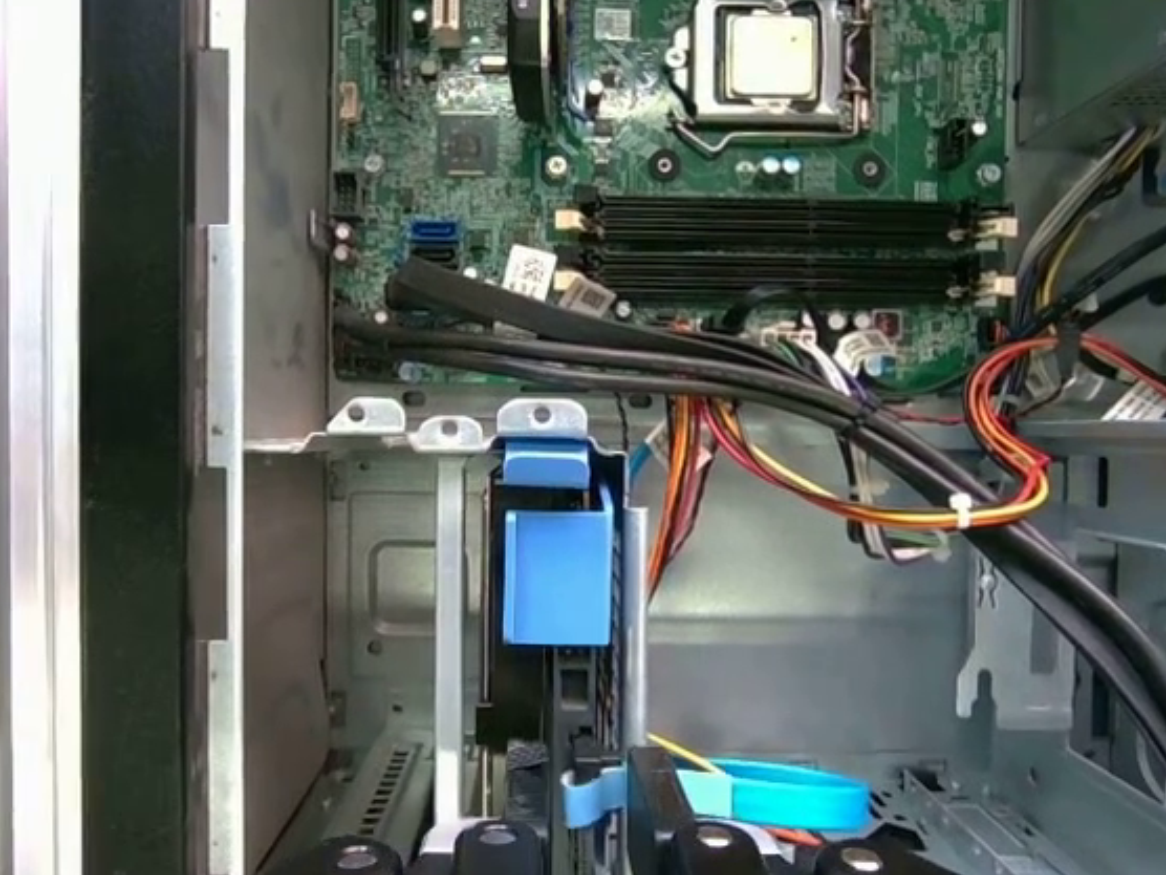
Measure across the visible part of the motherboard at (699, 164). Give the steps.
True size ≈ 24.4 cm
Opposite edges: (336, 164), (1003, 164)
Apparent size = 1003 − 336 = 667 px
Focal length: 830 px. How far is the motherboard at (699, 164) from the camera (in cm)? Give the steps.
Depth = focal length × true size ÷ apparent size = 830 × 24.4 ÷ 667 = 30.4 cm
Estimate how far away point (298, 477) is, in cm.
27.6
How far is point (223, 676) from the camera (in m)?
0.154
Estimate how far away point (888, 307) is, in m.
0.299
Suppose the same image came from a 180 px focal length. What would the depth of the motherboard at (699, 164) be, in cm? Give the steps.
Depth = focal length × true size ÷ apparent size = 180 × 24.4 ÷ 667 = 6.6 cm
